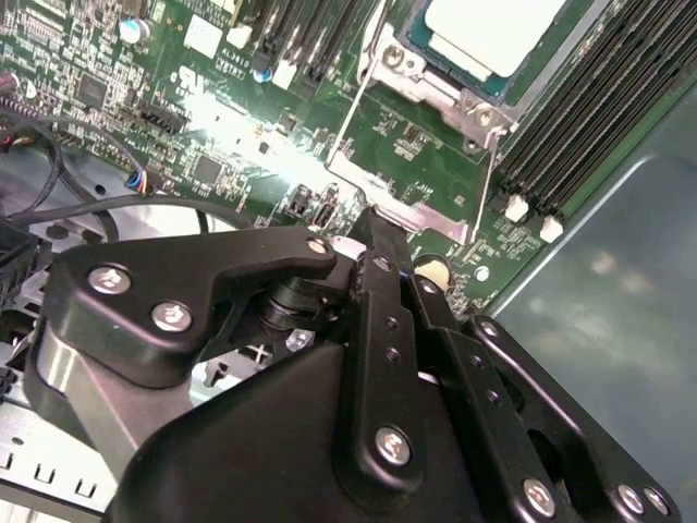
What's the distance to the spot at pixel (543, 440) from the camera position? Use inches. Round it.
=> 4
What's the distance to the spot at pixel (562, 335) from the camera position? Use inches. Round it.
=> 8
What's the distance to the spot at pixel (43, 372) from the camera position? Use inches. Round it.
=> 3
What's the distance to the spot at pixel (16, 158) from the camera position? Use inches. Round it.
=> 9
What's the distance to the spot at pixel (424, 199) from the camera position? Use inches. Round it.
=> 8
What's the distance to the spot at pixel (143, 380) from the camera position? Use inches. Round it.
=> 3
